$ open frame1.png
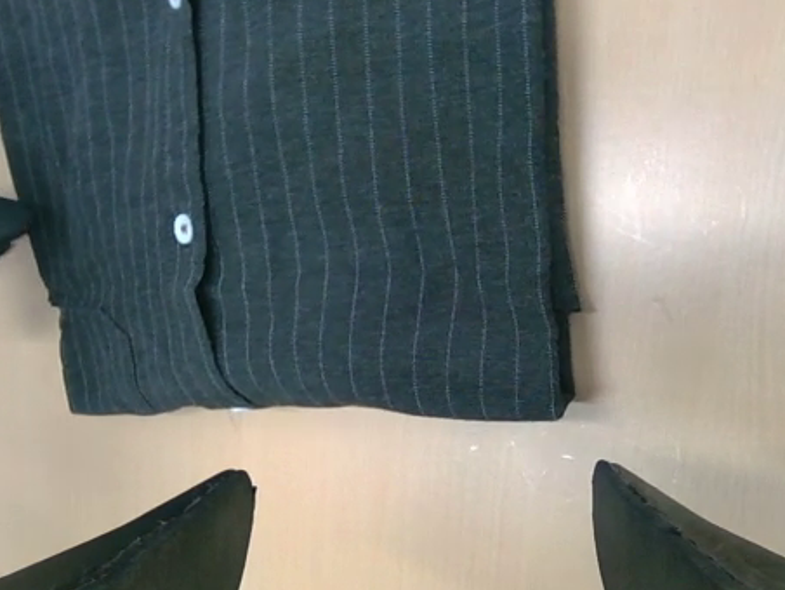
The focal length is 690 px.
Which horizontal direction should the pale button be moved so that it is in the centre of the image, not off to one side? right
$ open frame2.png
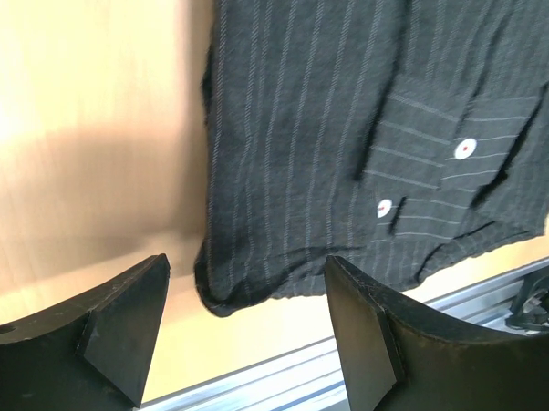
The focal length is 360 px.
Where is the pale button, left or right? right
